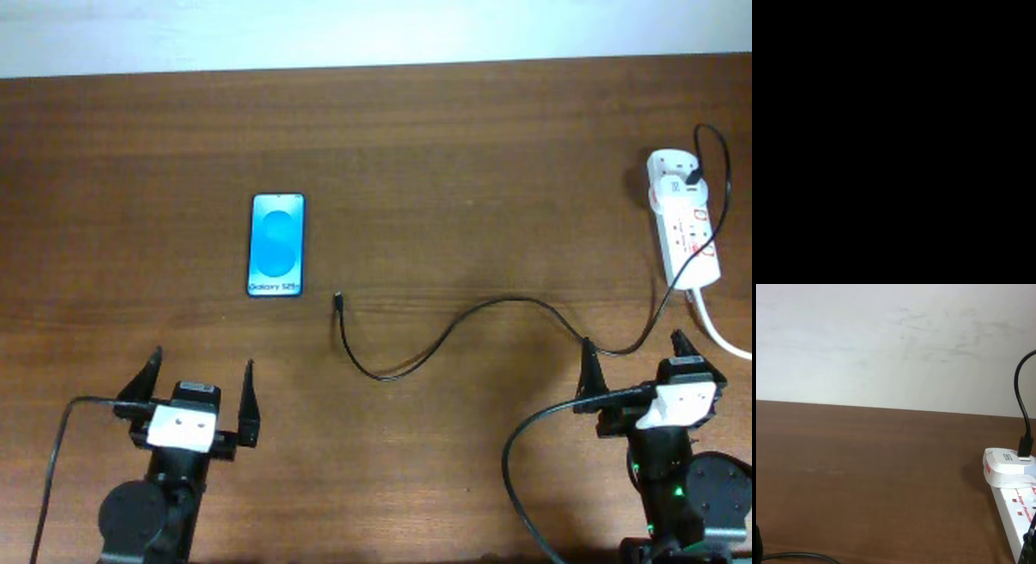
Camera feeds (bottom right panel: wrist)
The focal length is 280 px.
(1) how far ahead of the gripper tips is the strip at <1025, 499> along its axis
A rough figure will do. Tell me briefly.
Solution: The along-axis distance from the fingertips to the strip at <1025, 499> works out to 21 cm.
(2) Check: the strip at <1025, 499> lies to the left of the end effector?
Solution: No
